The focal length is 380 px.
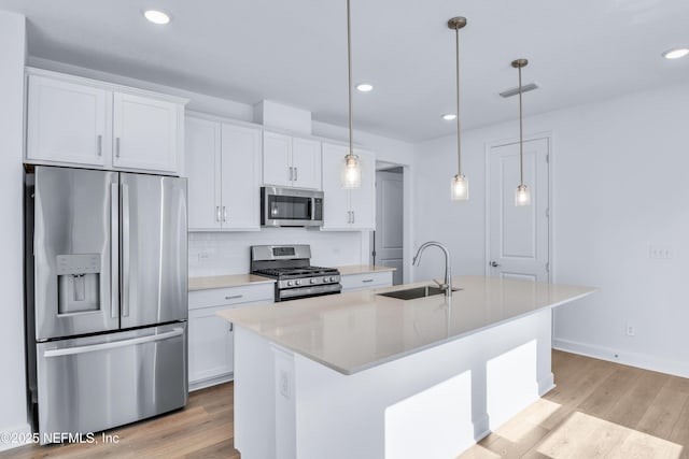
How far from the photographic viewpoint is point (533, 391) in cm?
294

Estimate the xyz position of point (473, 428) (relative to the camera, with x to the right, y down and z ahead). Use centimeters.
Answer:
(81, 125, 237)

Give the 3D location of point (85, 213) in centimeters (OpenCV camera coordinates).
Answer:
(-167, -10, 243)

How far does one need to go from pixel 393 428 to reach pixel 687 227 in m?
3.44

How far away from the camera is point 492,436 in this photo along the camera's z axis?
2.46 meters

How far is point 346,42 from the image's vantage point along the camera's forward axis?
2.66 metres

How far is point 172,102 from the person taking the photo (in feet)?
9.58

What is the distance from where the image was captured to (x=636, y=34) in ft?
8.38

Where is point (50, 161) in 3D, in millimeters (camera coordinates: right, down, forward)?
(-1902, -438, 2428)

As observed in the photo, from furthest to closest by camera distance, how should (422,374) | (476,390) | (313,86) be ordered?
1. (313,86)
2. (476,390)
3. (422,374)

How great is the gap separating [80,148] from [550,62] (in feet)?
11.6

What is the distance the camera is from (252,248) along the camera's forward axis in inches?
155

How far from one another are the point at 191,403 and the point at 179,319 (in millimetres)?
691

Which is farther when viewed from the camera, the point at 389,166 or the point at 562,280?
the point at 389,166

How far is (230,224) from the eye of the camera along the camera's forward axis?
11.7 ft

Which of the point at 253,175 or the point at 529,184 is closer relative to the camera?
the point at 253,175

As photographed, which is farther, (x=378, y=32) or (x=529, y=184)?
(x=529, y=184)

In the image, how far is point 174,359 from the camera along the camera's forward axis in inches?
109

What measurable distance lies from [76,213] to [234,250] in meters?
1.60

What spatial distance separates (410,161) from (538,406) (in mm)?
3746

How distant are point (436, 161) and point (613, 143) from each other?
2.15 m

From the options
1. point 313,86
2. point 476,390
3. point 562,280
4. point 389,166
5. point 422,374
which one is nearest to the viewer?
point 422,374

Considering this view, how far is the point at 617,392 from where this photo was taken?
3092 millimetres
